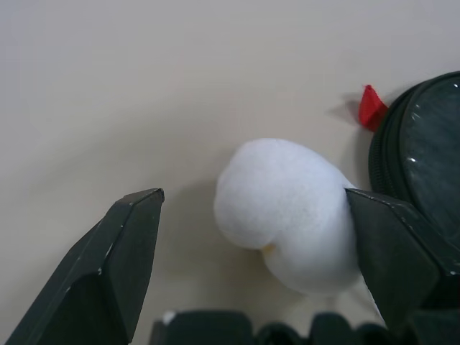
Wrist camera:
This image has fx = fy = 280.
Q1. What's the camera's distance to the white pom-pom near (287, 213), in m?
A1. 0.090

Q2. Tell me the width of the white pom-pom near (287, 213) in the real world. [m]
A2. 0.053

